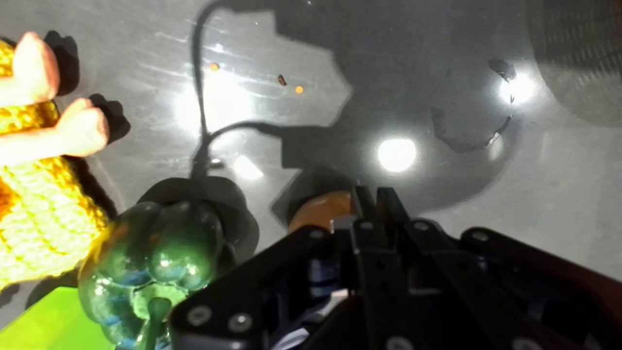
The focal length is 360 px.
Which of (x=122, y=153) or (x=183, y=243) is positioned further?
(x=122, y=153)

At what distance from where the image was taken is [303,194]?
0.264 meters

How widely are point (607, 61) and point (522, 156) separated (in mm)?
87

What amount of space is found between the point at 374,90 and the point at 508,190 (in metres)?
0.135

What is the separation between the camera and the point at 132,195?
253 mm

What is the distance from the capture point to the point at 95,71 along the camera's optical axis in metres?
0.228

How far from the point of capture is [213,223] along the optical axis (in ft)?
0.695

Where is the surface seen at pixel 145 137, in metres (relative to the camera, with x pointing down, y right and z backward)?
(-0.026, -0.113, -0.242)

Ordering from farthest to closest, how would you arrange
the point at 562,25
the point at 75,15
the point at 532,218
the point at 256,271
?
the point at 532,218
the point at 562,25
the point at 75,15
the point at 256,271

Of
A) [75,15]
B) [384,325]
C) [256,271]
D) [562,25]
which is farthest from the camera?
[562,25]

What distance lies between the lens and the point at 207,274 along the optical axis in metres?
0.189

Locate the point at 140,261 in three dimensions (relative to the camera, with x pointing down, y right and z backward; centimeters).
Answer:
(4.3, -8.6, -17.9)

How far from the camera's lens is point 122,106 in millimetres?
235

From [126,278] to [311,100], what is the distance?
15.4 cm

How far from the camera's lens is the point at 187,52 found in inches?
9.04

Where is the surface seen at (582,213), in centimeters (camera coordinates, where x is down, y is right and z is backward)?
(3.1, 22.1, -29.1)

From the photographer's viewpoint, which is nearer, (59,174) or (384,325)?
(384,325)

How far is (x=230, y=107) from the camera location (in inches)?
9.52

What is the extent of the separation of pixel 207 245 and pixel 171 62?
122 millimetres

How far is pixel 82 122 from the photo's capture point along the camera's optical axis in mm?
209

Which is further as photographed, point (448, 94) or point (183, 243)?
point (448, 94)

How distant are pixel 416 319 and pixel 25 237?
26.0 cm

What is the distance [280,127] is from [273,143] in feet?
0.040
